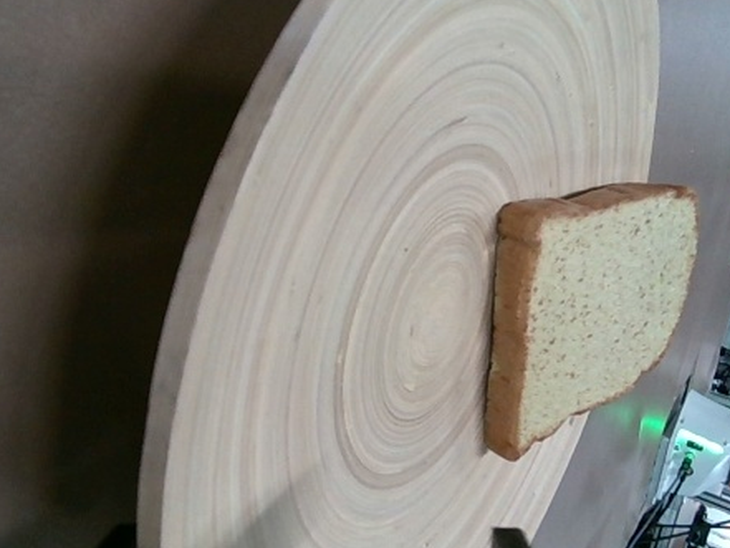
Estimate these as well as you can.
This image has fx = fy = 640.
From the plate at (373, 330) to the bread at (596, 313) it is 13.7 centimetres.
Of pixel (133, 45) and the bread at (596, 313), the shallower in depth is pixel (133, 45).
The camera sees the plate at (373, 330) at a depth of 20.2 centimetres.
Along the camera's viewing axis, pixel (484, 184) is 23.4 centimetres out.
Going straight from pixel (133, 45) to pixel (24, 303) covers 5.4 centimetres.
